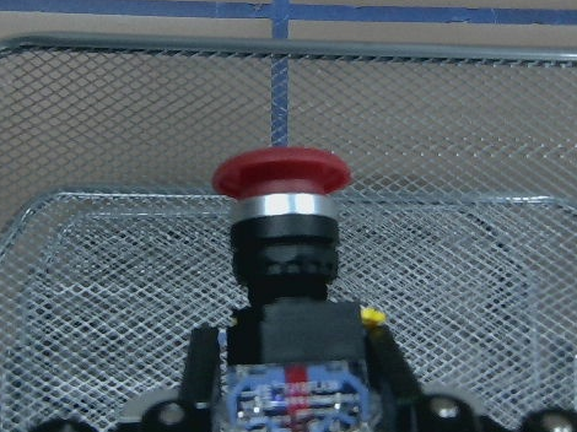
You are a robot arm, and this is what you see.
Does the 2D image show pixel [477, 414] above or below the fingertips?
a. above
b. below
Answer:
b
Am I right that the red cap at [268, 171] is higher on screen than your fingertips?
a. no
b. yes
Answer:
b
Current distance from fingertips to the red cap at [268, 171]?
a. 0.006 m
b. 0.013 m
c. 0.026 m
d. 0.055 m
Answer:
d
